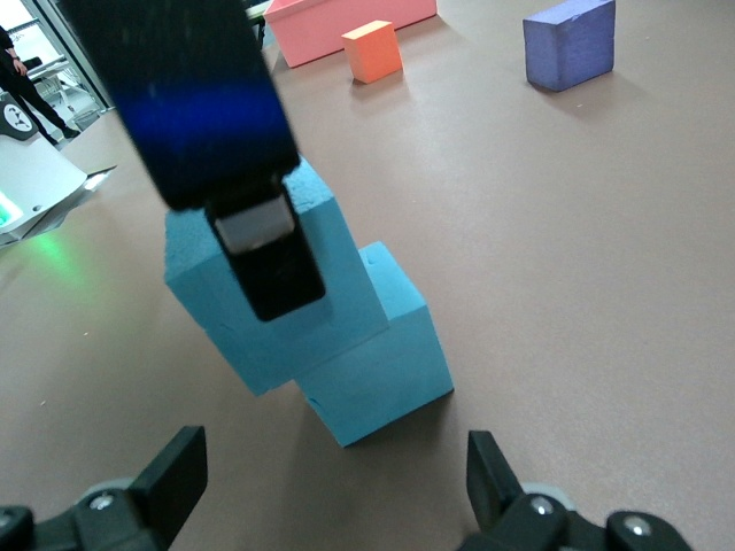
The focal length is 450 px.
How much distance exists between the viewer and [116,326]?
361 mm

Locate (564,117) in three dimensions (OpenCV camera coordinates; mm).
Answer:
(172, -141, 390)

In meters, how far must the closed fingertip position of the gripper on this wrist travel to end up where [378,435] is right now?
0.055

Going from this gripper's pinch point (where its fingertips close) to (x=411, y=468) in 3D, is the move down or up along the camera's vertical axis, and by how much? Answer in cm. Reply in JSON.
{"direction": "down", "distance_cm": 2.5}

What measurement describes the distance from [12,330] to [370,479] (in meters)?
0.403

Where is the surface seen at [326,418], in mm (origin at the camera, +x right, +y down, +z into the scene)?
(-19, 63, 197)

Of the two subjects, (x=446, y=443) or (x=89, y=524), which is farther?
(x=446, y=443)

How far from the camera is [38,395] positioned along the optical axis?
0.324m

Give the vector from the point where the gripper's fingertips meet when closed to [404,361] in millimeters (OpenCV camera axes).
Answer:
(26, -23, 29)

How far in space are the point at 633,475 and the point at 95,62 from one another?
0.683ft

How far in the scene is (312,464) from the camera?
0.213m

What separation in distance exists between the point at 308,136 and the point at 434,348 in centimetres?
43.2

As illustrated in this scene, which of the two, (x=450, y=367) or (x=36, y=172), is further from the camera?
(x=36, y=172)

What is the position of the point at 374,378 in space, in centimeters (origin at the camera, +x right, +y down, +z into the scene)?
(0.2, 4.4, 19.4)

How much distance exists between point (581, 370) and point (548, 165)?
19.1 centimetres

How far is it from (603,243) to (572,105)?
0.668ft

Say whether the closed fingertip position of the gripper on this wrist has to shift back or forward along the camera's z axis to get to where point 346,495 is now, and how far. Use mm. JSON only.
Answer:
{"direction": "forward", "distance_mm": 32}

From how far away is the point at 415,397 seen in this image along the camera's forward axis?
0.685 ft

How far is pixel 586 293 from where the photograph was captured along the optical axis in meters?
0.238

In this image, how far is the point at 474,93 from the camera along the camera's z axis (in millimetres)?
494

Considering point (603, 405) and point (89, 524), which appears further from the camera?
point (603, 405)

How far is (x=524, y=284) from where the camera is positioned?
0.844 feet

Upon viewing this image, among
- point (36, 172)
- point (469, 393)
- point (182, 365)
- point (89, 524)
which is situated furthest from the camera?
point (36, 172)

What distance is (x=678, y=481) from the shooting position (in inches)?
6.33

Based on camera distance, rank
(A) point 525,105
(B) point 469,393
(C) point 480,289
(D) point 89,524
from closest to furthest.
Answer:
(D) point 89,524 → (B) point 469,393 → (C) point 480,289 → (A) point 525,105

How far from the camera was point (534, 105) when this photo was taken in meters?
0.429

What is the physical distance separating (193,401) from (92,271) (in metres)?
0.272
